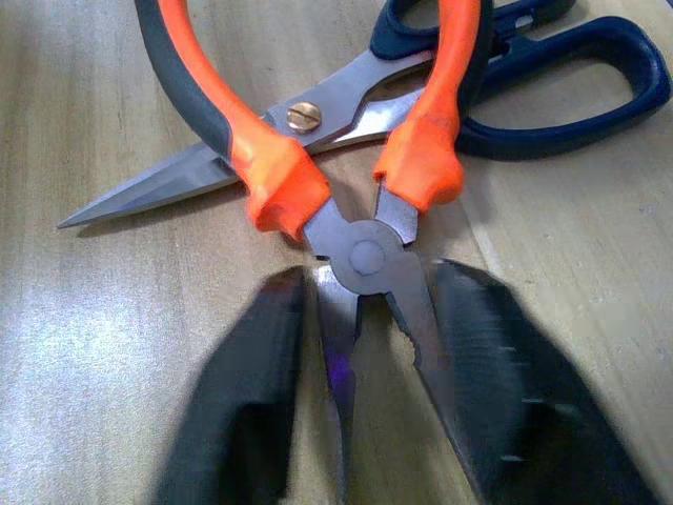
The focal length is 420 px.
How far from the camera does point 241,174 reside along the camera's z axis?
0.100 meters

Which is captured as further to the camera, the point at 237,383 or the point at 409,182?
the point at 409,182

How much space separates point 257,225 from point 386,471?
0.064 meters

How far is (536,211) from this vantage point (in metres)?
0.121

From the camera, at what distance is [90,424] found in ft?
0.327

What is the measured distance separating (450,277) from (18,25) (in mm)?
173

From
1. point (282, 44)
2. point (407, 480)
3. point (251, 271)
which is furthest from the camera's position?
point (282, 44)

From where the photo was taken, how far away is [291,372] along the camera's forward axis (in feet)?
0.222

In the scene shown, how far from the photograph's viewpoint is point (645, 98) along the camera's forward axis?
12.3cm

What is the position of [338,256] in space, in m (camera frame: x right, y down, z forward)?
(0.002, 0.001, 0.101)

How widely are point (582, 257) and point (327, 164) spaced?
0.256 feet

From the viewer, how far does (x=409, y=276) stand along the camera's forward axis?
3.90 inches

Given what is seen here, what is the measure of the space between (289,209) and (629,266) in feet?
0.316

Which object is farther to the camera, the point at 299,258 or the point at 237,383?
the point at 299,258

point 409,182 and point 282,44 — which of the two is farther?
point 282,44

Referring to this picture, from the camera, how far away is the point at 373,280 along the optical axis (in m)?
0.099

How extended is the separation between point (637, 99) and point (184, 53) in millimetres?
130

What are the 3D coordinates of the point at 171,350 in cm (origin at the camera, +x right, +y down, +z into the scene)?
(-4.1, 2.6, 10.7)

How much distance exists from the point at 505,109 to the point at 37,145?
149 mm

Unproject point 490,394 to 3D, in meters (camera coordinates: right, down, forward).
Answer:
(0.027, 0.024, 0.069)

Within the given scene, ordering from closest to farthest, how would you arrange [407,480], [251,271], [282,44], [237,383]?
[237,383], [407,480], [251,271], [282,44]

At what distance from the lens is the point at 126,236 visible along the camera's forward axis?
0.386ft

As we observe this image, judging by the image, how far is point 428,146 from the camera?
10.2 cm
